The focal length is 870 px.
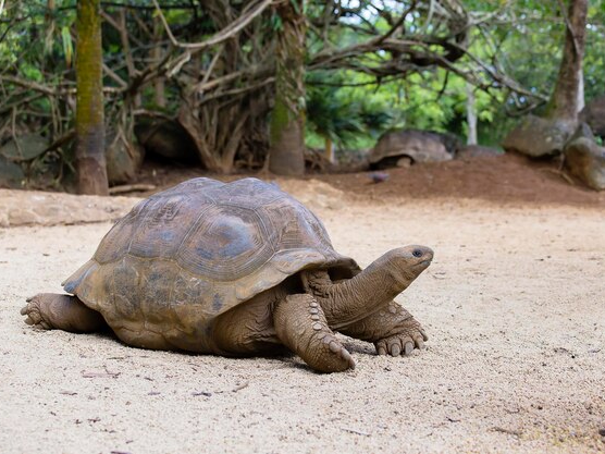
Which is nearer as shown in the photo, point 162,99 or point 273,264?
point 273,264

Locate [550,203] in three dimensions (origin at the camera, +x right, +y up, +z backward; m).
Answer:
(3.19, 0.31, -11.17)

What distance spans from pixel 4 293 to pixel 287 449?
3.15 meters

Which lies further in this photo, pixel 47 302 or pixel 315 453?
pixel 47 302

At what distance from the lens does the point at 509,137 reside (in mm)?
13430

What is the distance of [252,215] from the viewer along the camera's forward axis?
3.77m

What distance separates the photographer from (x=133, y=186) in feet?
38.8

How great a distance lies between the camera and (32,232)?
8.27m

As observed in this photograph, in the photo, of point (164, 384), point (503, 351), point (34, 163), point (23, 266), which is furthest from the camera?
point (34, 163)

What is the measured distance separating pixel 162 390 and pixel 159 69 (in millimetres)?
8771

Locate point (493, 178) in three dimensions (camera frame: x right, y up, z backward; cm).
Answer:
(270, 69, -1225)

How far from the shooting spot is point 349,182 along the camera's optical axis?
12.6 meters

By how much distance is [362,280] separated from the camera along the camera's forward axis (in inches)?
145

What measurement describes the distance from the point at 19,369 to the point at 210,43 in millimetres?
7549

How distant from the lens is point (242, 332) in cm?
362

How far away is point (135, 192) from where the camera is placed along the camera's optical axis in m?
11.9

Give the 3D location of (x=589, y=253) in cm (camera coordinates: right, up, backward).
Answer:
(232, -21, -703)

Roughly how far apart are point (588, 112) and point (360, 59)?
155 inches

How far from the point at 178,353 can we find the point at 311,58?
34.7 feet

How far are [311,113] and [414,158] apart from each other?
225 centimetres

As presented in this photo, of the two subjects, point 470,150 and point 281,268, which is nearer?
point 281,268

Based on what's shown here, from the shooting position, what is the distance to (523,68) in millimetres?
23202

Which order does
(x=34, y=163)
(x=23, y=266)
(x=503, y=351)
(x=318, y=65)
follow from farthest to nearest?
(x=318, y=65) → (x=34, y=163) → (x=23, y=266) → (x=503, y=351)
